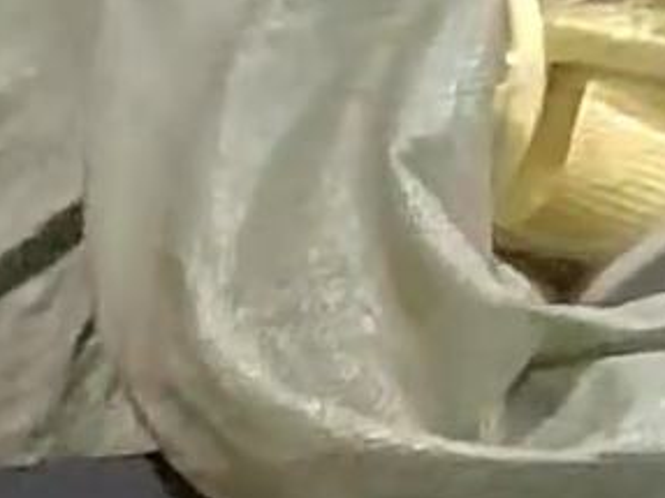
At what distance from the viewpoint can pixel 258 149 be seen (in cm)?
62.2

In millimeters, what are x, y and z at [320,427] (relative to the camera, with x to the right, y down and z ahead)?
(-4, 57, 537)

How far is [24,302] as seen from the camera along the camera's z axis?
2.916 ft

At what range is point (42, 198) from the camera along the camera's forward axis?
0.880 metres

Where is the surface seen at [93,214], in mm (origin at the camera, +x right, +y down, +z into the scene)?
(-96, -14, 683)

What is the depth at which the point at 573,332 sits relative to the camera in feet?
1.807

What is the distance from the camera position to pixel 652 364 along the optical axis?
1.807ft

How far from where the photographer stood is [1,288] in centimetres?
90.2

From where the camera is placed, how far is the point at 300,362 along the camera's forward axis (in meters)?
0.575

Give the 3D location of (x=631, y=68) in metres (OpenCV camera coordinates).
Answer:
(0.148, -0.089, 0.818)

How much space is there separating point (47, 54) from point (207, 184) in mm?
348

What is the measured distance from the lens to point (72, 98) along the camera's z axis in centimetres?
88.5

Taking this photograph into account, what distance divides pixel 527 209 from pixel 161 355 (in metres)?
0.306

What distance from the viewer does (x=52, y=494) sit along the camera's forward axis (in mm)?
618

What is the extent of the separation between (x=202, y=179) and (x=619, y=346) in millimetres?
164

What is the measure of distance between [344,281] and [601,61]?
0.277 meters
